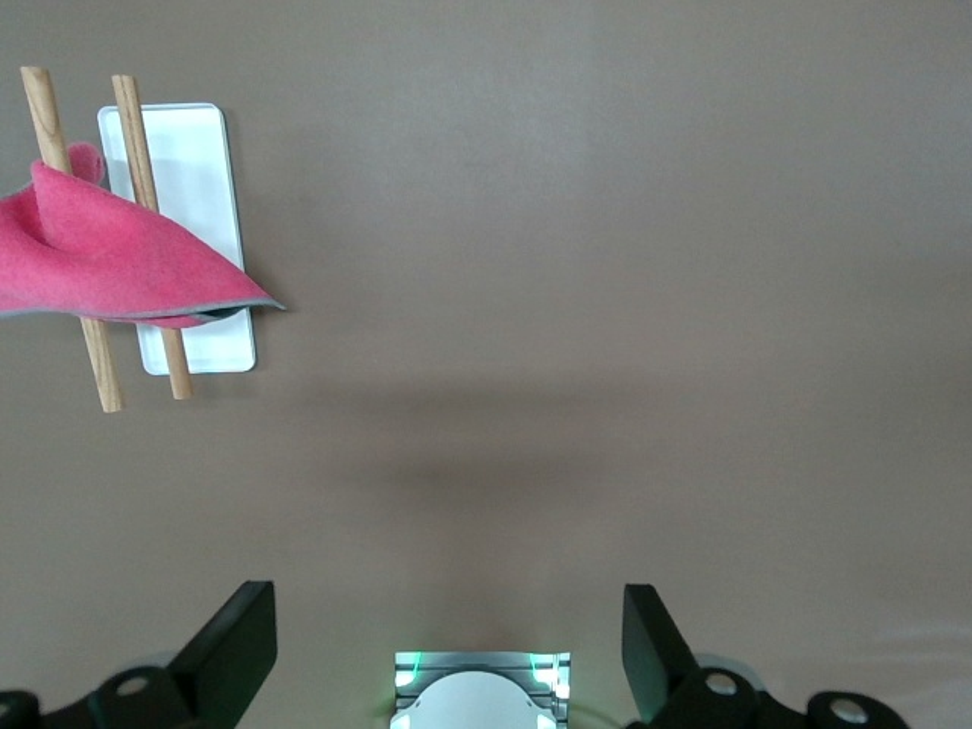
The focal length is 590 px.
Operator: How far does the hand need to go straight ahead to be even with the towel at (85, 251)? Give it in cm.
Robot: 24.5cm
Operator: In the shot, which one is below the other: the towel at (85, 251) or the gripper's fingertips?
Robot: the gripper's fingertips
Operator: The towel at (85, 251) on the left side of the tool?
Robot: yes
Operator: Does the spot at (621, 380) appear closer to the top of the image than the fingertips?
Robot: yes
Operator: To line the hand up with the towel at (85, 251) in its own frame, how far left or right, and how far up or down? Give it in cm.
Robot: left: 26.6cm / up: 12.3cm
